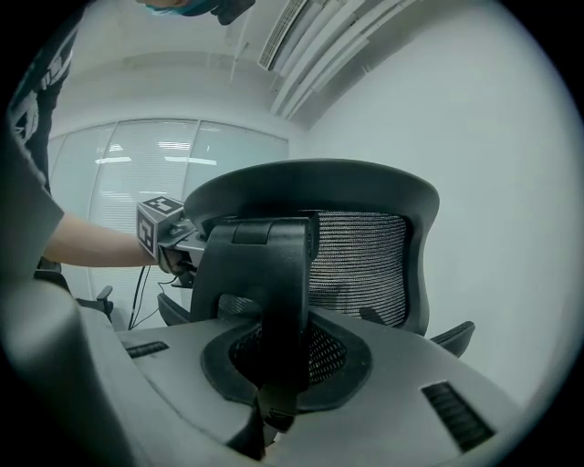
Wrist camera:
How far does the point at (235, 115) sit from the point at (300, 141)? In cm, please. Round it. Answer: Roughly 88 centimeters
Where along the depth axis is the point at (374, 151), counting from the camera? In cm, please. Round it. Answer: Roughly 86 centimeters
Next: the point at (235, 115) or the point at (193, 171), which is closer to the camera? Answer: The point at (193, 171)
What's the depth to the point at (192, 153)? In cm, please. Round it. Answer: Roughly 108 centimeters
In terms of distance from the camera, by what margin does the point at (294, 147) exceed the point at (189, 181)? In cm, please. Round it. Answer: Roughly 54 centimeters
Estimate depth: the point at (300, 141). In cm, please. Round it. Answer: Roughly 166 centimeters
